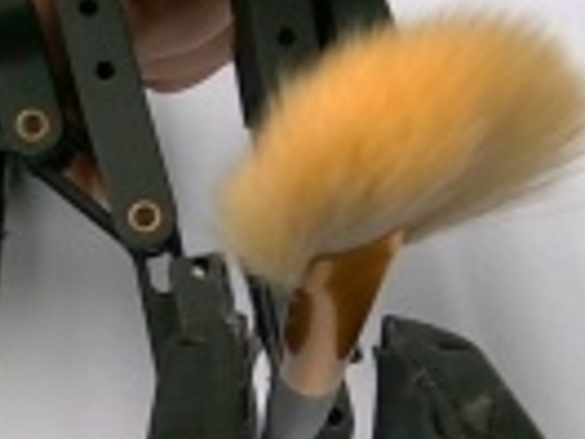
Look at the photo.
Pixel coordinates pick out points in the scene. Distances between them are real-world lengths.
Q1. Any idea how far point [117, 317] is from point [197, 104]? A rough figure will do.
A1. About 10 cm.

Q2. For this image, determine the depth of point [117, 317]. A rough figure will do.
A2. About 31 cm.

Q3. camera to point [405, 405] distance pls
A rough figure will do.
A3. About 9 cm.

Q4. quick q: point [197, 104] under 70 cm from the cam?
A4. Yes.

